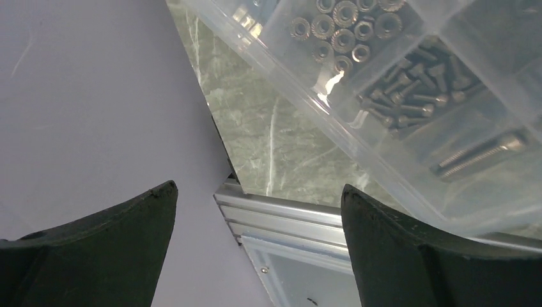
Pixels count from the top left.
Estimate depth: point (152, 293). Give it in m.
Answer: 0.117
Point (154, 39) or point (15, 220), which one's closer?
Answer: point (15, 220)
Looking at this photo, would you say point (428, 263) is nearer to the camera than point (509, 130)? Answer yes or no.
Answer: Yes
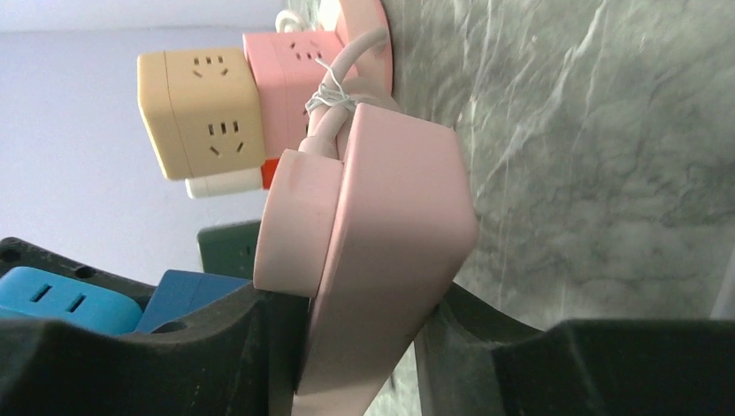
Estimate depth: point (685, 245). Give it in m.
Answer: 0.091
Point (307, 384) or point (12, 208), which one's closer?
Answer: point (307, 384)
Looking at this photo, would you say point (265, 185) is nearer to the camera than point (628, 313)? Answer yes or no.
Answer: No
